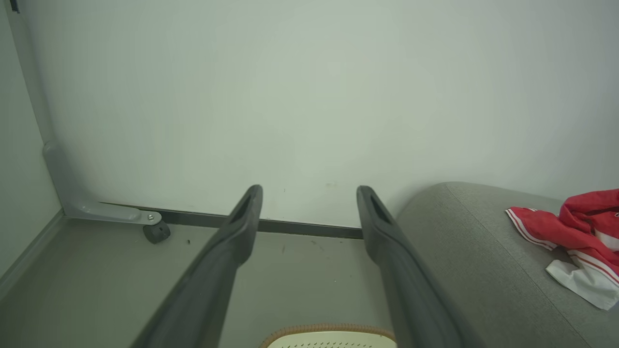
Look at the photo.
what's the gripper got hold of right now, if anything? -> nothing, fingers are open and empty
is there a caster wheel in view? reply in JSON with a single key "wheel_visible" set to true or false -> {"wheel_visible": true}
What's the depth of the surface at (376, 255) in this frame? [mm] A rough figure will do. Reply in plain English. -> It's about 90 mm away.
Depth to the surface at (478, 101), please. [mm] A rough figure will do. Reply in plain English. -> 592 mm.
I need to know: is the surface at (95, 273) nearer the camera than the surface at (488, 149) is? Return a boolean. -> True
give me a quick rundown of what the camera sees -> Two dark gripper fingers point toward a plain pale wall above a grey-green floor. On the right is a rounded grey upholstered piece with a red and white garment lying on it. On the left a grey leg ends in a caster wheel, and a cream object with a tan rim pokes in at the bottom.
